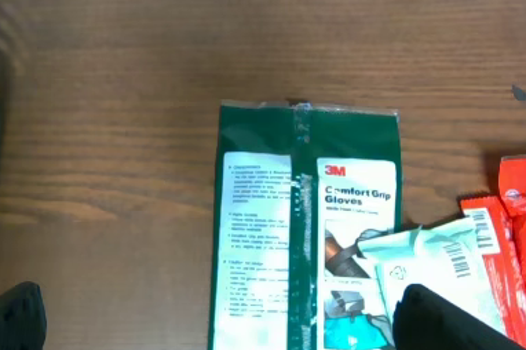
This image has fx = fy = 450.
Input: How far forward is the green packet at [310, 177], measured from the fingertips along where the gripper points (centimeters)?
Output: Around 21.6 centimeters
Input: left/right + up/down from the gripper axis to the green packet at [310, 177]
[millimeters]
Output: Right: 69 millimeters, down: 90 millimeters
